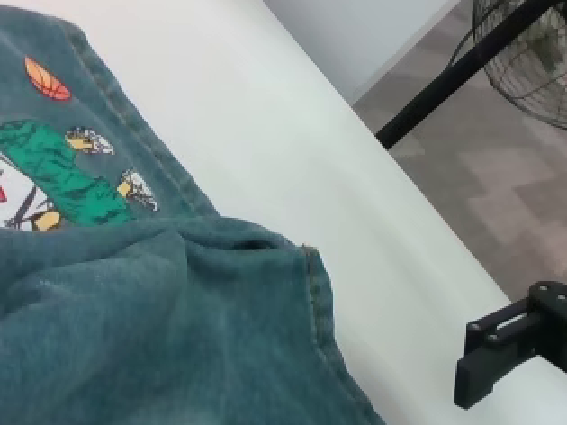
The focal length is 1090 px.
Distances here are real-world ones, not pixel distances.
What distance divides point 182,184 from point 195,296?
0.344 feet

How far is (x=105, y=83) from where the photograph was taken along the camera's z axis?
1.688ft

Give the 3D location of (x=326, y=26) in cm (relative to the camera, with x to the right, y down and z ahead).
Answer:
(3.9, -16.4, 98.4)

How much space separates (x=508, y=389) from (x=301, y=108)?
24.2cm

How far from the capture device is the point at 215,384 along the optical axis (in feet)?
1.279

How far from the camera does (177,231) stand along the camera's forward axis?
1.393 ft

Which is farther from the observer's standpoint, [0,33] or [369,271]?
[369,271]

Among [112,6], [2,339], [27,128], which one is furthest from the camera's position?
[112,6]

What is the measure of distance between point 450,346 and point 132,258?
0.343 metres

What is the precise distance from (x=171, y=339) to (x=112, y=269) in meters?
0.046

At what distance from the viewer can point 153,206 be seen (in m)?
0.482

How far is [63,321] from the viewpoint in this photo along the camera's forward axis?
1.013 feet

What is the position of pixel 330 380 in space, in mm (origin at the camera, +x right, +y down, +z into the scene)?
(21, 77, 496)

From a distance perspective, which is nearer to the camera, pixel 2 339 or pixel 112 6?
pixel 2 339

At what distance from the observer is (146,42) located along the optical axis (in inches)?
25.33

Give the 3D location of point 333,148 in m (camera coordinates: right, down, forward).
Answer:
(0.035, -0.045, 0.770)

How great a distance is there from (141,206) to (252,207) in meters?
0.129

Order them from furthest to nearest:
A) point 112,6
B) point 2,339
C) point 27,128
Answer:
1. point 112,6
2. point 27,128
3. point 2,339

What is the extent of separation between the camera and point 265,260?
476mm

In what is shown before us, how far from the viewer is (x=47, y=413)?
311mm

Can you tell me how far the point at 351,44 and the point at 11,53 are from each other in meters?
0.555

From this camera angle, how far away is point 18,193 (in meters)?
0.404
